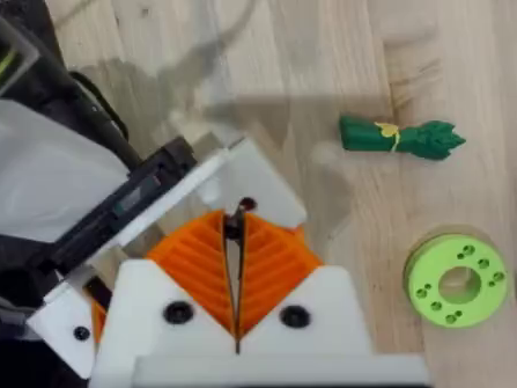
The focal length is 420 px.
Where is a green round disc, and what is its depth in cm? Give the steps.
Position in the image: (456, 272)
Edges: (405, 280), (508, 280)
Apparent size = 508 - 405 = 103 px
Real size ~ 9.0 cm
Distance = focal length * real size / apparent size = 420 * 9.0 / 103 = 36.7 cm
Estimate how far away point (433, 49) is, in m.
0.37
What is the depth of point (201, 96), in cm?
39.4
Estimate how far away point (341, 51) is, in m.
0.38
